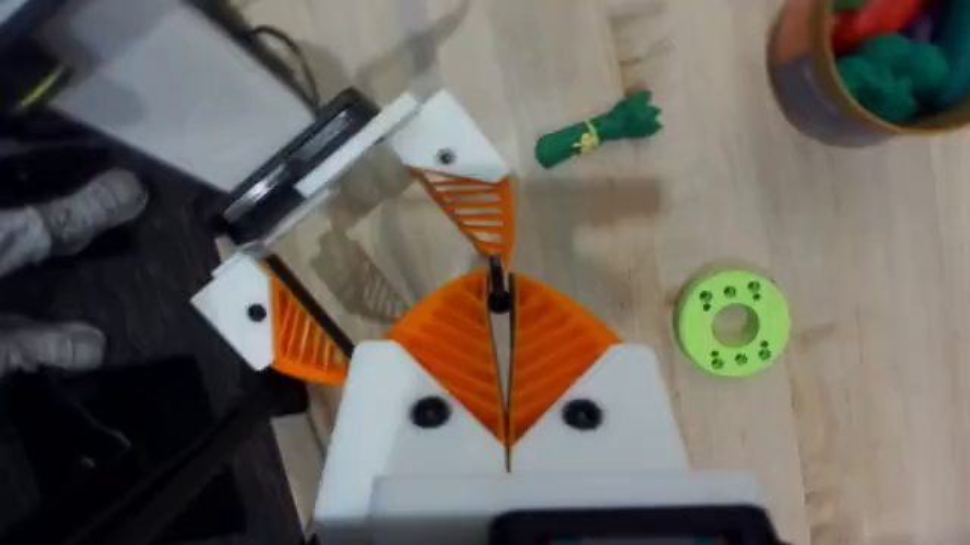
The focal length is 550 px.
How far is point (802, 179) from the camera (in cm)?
44.7
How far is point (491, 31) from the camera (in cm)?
43.6
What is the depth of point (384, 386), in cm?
15.2
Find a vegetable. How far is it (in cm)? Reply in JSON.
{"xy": [597, 129], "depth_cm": 42.5}
